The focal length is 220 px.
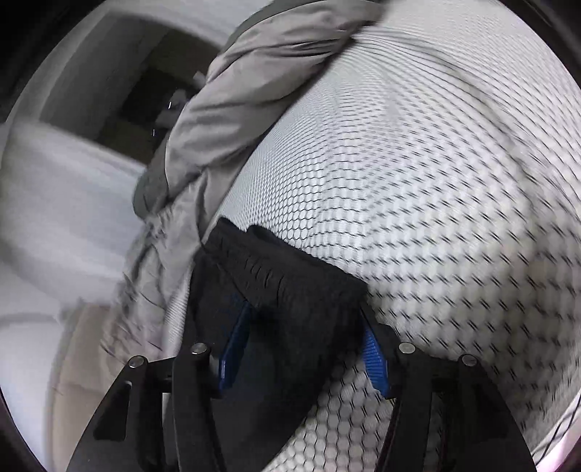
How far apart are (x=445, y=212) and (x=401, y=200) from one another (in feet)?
0.104

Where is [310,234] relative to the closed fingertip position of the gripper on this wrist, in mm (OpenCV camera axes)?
(11, -47, 58)

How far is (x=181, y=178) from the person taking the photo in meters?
0.502

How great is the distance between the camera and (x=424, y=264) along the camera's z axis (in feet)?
0.330

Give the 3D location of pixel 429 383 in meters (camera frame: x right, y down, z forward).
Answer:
(0.043, 0.044, 0.052)

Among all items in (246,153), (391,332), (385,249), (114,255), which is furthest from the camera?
(114,255)

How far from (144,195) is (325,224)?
69.8 centimetres

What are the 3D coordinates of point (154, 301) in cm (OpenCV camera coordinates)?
(-48.8, 18.9, 64.1)

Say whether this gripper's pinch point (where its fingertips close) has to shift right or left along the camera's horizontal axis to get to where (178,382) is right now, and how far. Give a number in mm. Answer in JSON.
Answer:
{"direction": "left", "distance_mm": 39}

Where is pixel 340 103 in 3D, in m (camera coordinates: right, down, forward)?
(0.053, -0.173, 0.226)

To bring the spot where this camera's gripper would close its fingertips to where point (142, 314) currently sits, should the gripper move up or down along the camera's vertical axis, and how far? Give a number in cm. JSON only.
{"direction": "down", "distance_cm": 21.4}

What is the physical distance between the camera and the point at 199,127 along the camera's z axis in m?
0.387

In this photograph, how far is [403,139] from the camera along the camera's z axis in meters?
0.135

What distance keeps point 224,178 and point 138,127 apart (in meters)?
3.787

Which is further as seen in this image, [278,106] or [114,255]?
[114,255]

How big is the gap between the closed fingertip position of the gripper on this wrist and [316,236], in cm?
6.9

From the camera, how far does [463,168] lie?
0.093 meters

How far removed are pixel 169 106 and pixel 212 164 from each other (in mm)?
3646

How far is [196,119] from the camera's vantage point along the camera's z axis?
14.69 inches

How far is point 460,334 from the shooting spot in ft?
0.241

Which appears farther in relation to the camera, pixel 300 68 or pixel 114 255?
pixel 114 255

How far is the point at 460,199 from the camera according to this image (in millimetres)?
92

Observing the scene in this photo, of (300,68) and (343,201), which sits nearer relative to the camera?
(343,201)

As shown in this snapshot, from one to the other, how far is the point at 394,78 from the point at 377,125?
0.224 ft

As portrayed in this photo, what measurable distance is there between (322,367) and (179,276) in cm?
59.7

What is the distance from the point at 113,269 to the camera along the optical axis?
149.5 cm

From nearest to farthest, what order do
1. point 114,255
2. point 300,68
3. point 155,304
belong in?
1. point 300,68
2. point 155,304
3. point 114,255
